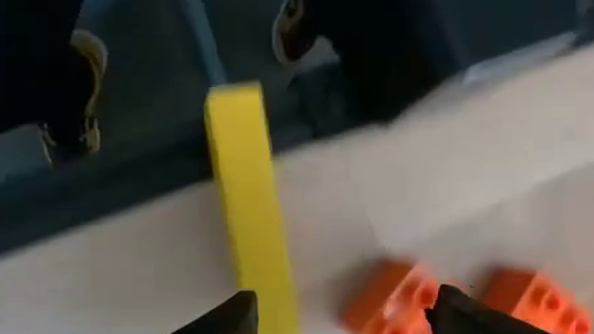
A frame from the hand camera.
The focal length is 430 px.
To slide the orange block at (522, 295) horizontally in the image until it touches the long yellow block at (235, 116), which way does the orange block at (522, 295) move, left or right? left
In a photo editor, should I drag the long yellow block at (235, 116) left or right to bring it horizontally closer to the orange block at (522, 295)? right
